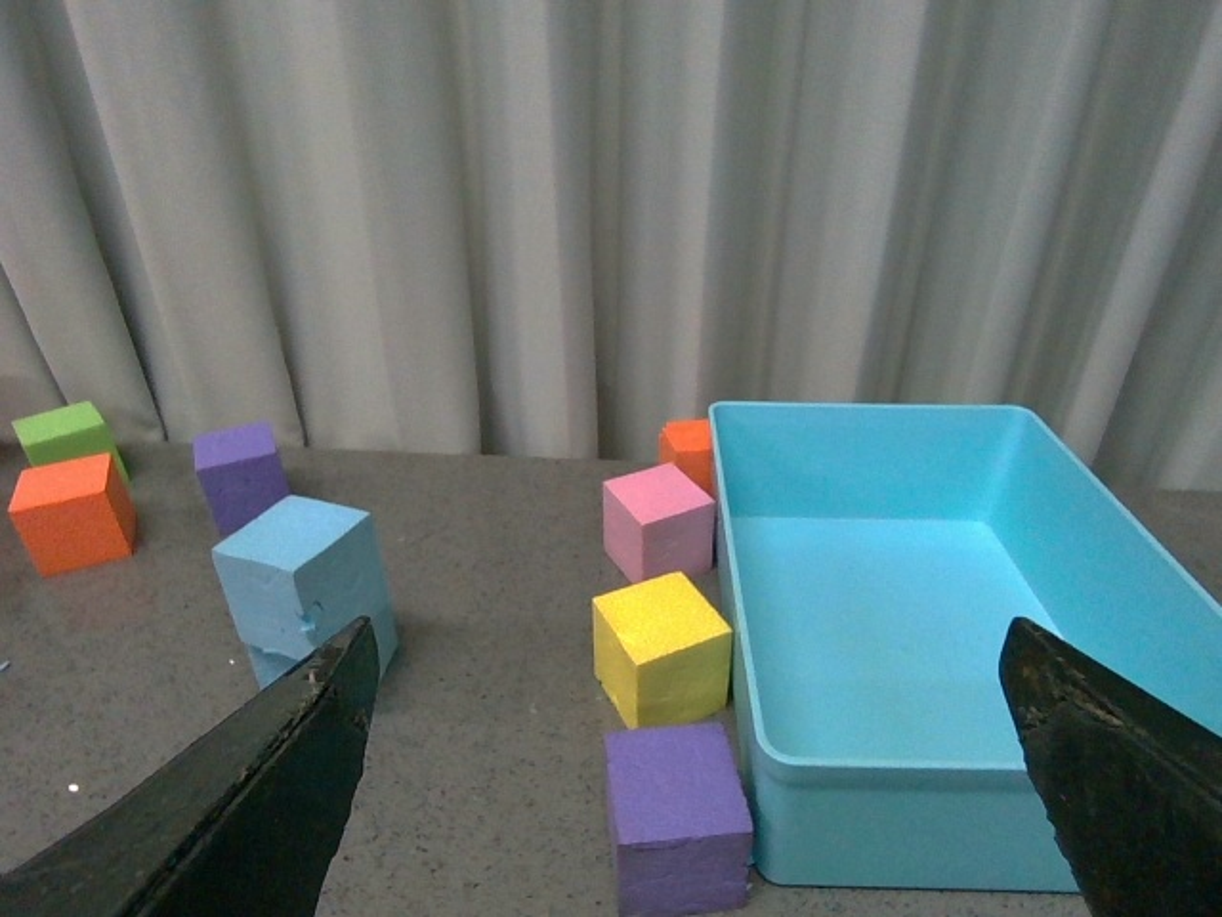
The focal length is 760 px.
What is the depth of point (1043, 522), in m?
0.527
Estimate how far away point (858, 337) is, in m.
0.652
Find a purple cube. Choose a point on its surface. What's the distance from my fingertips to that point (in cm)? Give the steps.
Where the fingertips would meet: pixel (671, 638), depth ≈ 10.0 cm
Purple cube: pixel (676, 812), depth ≈ 32.1 cm
Ahead = object depth − fingertip depth = 32.1 − 10.0 = 22.1 cm
Right of the fingertips ≈ 2.0 cm
Down from the fingertips ≈ 12.4 cm
Total distance = √(ahead² + right² + down²) = √(22.1² + 2.0² + 12.4²) = 25.4 cm
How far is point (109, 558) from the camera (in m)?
0.574
